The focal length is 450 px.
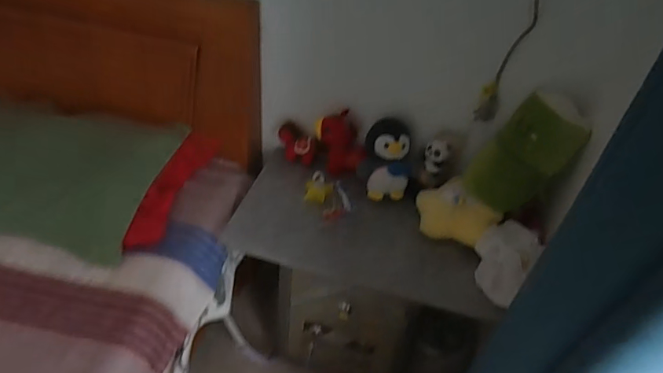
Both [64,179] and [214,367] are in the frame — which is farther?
[214,367]

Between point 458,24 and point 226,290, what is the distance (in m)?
0.89

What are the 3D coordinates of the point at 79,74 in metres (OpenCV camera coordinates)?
(-0.707, -0.314, 1.255)

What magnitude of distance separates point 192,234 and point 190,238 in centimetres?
1.4

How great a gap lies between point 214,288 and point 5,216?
0.53 metres

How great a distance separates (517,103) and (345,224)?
549mm

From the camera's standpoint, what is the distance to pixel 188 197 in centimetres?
119.4

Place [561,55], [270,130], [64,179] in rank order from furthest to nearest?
1. [270,130]
2. [64,179]
3. [561,55]

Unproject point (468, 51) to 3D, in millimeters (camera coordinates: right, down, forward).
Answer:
(340, -334, 1110)

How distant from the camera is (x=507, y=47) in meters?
1.06

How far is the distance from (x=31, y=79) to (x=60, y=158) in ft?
1.13

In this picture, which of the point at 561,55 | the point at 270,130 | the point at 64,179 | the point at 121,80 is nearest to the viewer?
the point at 561,55

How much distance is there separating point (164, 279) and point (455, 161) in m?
0.81

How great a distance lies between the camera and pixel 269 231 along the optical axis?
1167mm

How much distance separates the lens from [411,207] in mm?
1248

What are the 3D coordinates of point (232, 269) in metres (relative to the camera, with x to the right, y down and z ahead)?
(-0.272, 0.226, 1.222)

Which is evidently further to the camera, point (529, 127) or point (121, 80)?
point (121, 80)

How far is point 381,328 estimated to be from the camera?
1.18 metres

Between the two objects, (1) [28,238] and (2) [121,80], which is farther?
(2) [121,80]

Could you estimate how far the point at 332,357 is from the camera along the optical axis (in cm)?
130.7

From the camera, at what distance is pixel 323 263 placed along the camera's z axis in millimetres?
1130

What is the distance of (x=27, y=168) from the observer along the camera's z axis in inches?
43.81

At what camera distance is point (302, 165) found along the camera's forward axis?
1.32 metres
